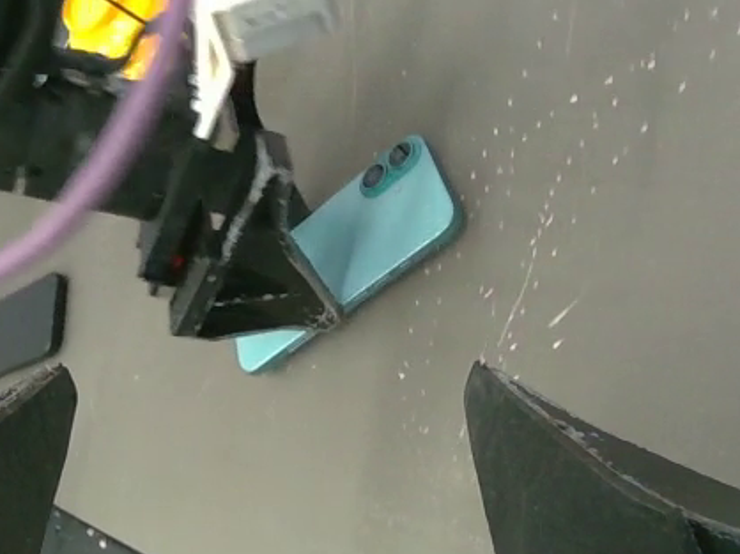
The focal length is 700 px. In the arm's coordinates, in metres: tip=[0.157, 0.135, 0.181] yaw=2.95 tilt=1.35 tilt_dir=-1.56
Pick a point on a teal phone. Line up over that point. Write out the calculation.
Teal phone: at (395, 216)
Spot straight below the gripper: (571, 466)
Gap right in the picture: about -0.061 m
Gap up in the picture: about 0.125 m
Picture right, in the arm's axes = (cos(yaw), sin(yaw)) = (cos(2.95), sin(2.95)) = (-0.982, 0.190)
Picture up, in the arm's axes = (-sin(yaw), cos(yaw)) = (-0.190, -0.982)
Move = gap right * picture right + gap up * picture up = -0.061 * (-0.982, 0.190) + 0.125 * (-0.190, -0.982) = (0.036, -0.134) m
Goal = tip + move = (0.157, 0.135) + (0.036, -0.134) = (0.193, 0.001) m
Distance to move = sqrt(0.036^2 + (-0.134)^2) = 0.139 m
Already lined up (within 0.02 m)? 0.139 >= 0.02, so no
